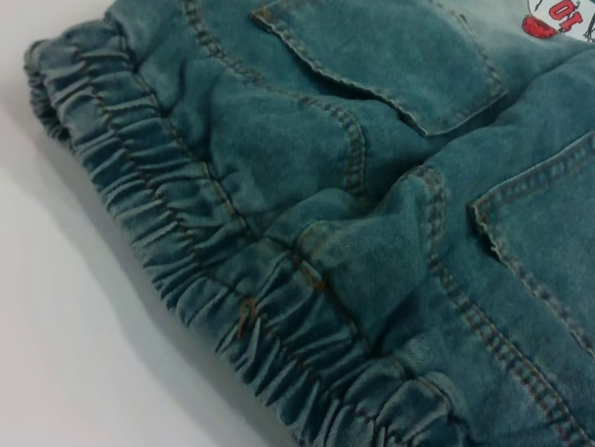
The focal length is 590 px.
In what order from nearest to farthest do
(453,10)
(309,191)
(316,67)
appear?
(309,191), (316,67), (453,10)

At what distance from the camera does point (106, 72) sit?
240 mm

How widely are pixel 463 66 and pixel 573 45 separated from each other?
0.322 feet

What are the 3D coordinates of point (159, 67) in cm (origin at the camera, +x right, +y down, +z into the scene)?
(-6.0, -6.8, 25.9)

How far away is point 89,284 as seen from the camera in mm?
215

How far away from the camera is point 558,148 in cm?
30.7

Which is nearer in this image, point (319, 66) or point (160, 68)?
point (160, 68)

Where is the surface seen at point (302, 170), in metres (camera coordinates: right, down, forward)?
(0.002, -0.022, 0.251)

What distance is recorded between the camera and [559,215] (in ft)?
0.960

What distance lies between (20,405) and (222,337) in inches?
2.63

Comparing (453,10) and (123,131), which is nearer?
(123,131)

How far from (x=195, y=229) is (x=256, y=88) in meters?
0.082

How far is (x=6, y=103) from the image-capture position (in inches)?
9.56

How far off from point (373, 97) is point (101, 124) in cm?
13.1

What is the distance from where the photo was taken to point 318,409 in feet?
0.676

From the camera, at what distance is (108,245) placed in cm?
22.5

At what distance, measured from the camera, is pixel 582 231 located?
293mm
